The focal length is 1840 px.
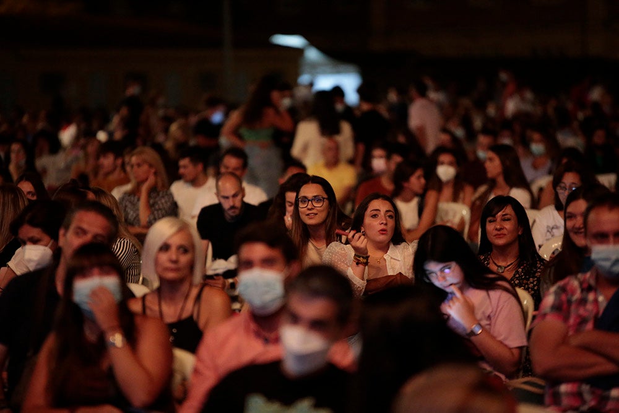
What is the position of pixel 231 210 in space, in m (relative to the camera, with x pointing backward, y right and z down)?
(-14.83, -0.63, 0.03)

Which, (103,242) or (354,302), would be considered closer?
(354,302)

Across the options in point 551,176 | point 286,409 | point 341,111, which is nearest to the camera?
point 286,409

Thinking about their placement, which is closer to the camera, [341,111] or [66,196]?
[66,196]

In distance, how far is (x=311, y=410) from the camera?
6.67m

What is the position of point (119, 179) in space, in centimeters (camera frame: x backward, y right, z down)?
(-1943, -201, -29)

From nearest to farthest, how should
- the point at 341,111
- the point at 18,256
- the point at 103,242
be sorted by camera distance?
the point at 103,242, the point at 18,256, the point at 341,111

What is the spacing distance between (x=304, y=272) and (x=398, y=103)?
93.9 feet

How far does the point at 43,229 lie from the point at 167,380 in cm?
282

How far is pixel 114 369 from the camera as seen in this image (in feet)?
24.8

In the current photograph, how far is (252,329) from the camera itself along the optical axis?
7.74m

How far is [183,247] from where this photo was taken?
8.65 m

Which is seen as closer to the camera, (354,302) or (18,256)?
(354,302)

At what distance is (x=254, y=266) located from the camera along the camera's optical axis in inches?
307

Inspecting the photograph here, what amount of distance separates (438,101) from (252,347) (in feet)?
97.0

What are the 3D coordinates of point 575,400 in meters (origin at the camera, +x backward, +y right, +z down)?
(-7.87, 1.14, 0.83)

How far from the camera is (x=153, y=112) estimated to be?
1224 inches

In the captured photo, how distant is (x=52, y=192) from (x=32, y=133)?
10.6 m

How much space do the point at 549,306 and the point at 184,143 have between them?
1659cm

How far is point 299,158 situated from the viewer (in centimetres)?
2183

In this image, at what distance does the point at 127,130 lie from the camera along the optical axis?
1000 inches

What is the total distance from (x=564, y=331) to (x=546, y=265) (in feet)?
9.75

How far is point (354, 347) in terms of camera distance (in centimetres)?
961
